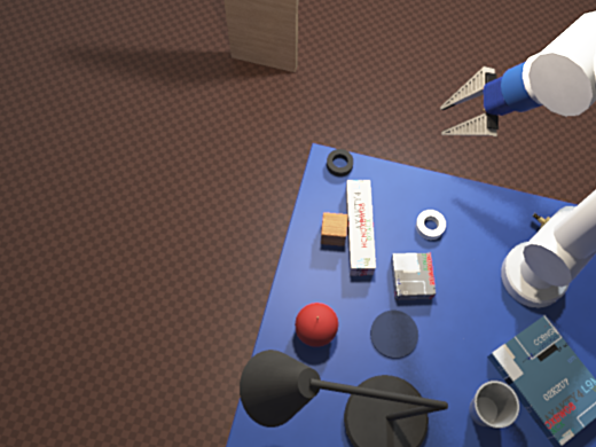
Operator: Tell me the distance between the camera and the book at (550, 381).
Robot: roughly 103.9 cm
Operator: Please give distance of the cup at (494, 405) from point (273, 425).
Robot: roughly 41.7 cm
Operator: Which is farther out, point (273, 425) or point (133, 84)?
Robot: point (133, 84)
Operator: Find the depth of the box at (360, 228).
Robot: roughly 115.1 cm
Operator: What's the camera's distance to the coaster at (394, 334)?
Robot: roughly 110.1 cm
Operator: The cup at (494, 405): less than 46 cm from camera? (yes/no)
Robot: no
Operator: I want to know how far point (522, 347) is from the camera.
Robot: roughly 106.4 cm
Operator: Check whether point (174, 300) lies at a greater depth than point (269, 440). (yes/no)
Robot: yes
